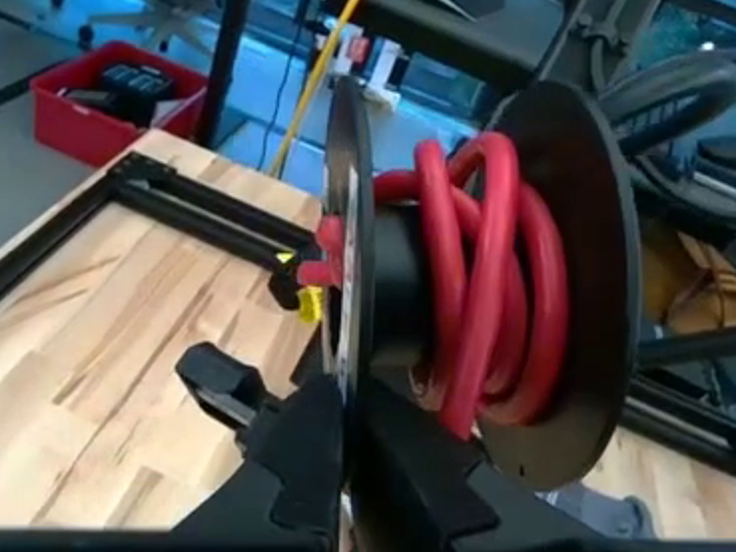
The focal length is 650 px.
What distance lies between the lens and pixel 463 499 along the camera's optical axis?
6.5 centimetres

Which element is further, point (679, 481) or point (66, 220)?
point (679, 481)

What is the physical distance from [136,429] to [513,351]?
0.428 metres

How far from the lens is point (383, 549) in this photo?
0.255ft

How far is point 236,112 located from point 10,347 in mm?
2354

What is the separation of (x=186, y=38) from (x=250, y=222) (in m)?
2.376

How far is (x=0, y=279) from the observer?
0.527 meters

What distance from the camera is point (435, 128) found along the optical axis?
10.970ft

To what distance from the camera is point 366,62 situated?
3.329 m

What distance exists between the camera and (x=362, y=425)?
0.283ft

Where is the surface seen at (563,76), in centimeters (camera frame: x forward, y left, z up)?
(37.2, -10.3, 10.8)

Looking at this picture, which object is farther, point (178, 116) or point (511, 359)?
point (178, 116)

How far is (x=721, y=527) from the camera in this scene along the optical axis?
65.0 cm

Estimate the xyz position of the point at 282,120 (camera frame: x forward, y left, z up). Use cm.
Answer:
(281.3, 38.1, 67.7)

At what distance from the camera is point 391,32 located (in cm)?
97.0

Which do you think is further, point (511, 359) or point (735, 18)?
point (735, 18)

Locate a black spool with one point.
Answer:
(601, 276)

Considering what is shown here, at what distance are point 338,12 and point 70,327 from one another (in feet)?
2.219
